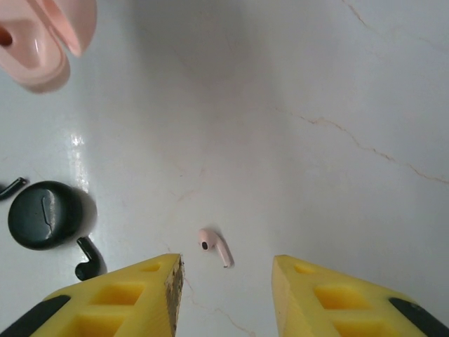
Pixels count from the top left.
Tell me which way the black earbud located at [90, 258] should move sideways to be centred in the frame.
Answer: Right
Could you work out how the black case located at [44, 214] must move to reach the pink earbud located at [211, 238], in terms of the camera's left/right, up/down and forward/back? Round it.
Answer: Right 12 cm; down 2 cm; forward 1 cm
